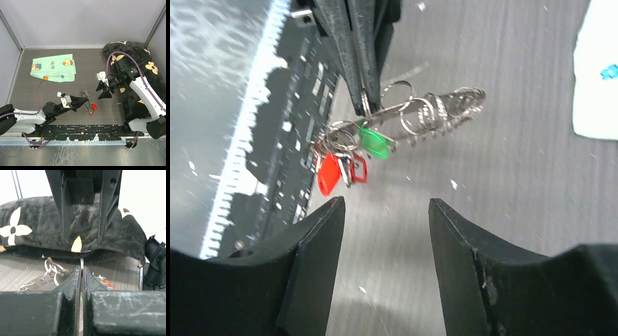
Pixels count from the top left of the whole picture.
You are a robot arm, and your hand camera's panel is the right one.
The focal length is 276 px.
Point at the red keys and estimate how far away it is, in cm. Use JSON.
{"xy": [329, 174], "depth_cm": 20.6}
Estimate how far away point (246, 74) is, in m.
0.409
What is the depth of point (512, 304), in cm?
5.6
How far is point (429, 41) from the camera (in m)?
0.412
